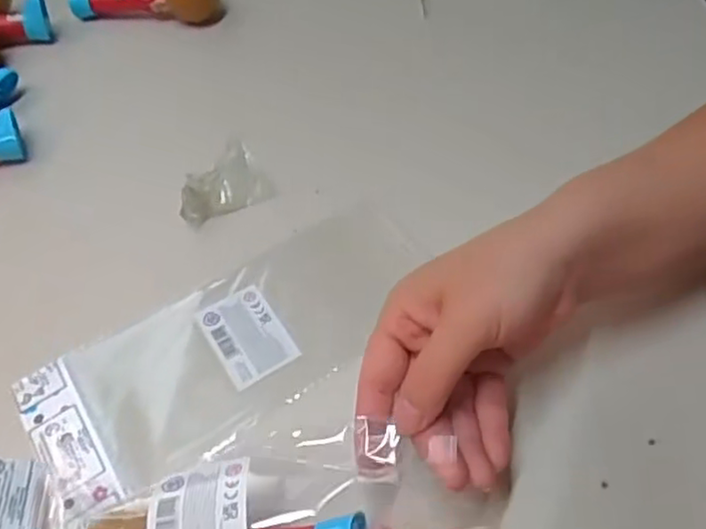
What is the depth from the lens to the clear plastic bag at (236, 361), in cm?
37.4
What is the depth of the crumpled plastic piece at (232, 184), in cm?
43.3
